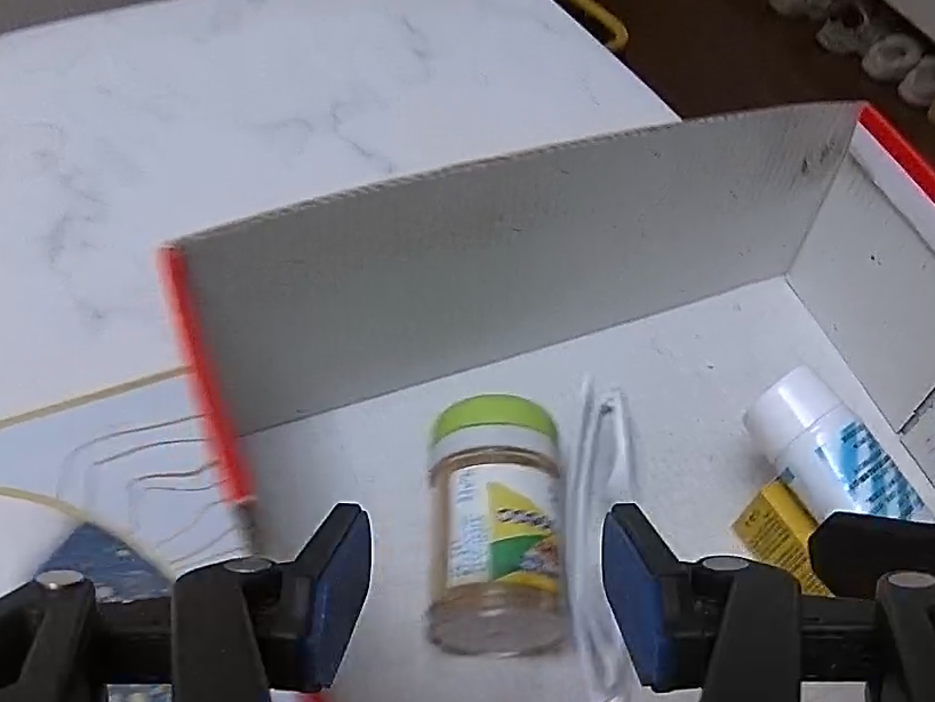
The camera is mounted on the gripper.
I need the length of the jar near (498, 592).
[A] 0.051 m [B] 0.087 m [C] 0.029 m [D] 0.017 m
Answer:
B
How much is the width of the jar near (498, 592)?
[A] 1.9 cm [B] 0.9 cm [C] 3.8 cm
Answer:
C
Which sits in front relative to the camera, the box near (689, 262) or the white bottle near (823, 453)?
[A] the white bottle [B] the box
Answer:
A
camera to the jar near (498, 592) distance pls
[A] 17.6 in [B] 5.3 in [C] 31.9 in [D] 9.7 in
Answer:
D
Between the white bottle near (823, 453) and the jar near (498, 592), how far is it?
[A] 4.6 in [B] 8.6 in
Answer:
A
